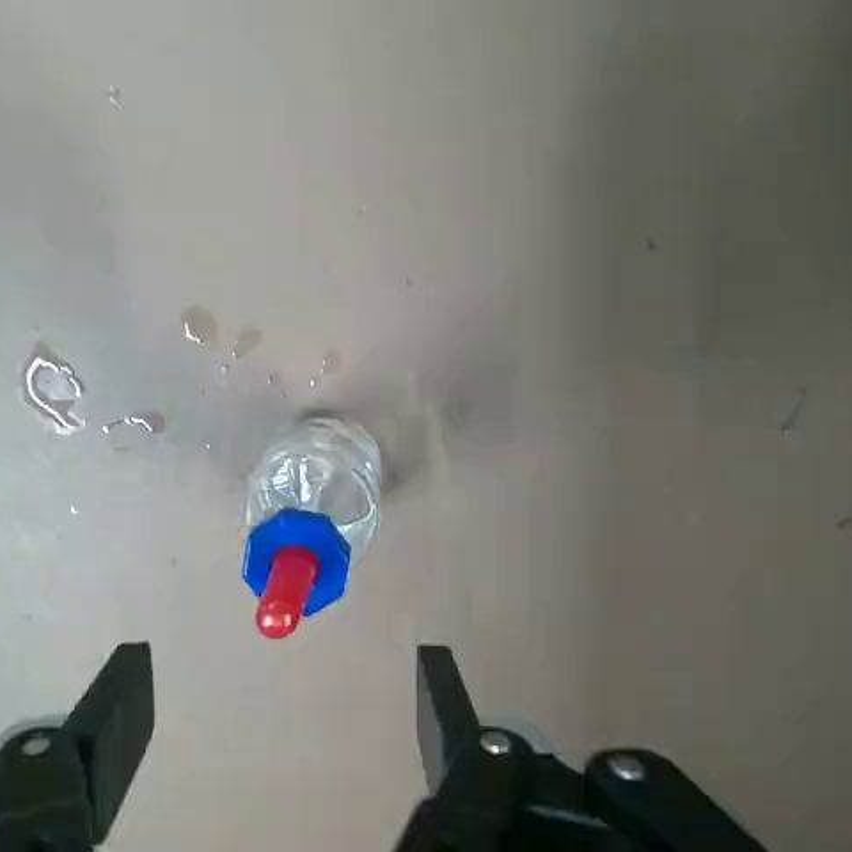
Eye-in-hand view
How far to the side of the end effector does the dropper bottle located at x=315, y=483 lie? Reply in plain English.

Best guess: 4 millimeters right.

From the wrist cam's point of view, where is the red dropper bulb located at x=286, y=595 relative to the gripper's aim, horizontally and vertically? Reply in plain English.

3 millimeters left and 0 millimeters up, roughly.

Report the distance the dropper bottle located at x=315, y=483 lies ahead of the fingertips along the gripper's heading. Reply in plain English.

105 millimeters from the fingertips.

